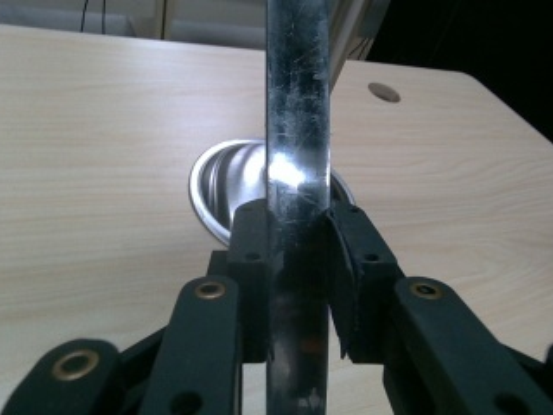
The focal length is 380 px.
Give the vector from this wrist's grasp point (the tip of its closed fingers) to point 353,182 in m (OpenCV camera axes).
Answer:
(0.070, -0.032, 0.257)

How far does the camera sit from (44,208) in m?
0.25

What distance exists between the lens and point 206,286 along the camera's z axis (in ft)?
0.23

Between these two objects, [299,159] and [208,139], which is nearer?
[299,159]

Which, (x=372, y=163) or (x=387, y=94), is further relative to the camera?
(x=387, y=94)

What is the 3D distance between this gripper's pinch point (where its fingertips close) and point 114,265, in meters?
0.17

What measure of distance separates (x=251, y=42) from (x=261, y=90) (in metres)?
1.54

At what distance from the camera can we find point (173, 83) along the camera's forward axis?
0.40 m

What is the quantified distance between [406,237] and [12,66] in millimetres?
397

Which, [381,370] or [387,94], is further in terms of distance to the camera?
[387,94]

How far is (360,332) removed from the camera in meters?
0.08

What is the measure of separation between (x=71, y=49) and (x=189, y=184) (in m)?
0.22

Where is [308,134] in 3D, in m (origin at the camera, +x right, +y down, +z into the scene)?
(0.008, -0.018, 0.093)

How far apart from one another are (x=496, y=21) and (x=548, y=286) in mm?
1178

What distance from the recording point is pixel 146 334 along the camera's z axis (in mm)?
218

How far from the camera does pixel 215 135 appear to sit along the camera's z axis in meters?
0.36

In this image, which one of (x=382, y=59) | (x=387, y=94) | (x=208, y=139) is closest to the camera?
(x=208, y=139)

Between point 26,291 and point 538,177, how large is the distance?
558 millimetres

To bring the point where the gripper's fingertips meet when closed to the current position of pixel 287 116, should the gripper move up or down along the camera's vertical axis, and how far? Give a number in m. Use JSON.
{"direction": "up", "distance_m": 0.030}

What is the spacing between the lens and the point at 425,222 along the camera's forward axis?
1.190ft

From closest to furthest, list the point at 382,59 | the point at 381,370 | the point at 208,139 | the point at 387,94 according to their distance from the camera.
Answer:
the point at 381,370, the point at 208,139, the point at 387,94, the point at 382,59

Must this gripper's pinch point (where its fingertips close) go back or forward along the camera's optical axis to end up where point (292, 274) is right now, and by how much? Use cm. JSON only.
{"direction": "back", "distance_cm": 2.0}

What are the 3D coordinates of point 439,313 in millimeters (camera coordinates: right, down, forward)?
(28, 18, 65)

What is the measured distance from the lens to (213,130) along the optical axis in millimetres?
362

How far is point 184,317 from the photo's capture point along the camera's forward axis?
6.3 cm

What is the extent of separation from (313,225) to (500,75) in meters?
1.42

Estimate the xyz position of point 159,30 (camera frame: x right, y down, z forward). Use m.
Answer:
(-0.454, -0.688, 1.432)
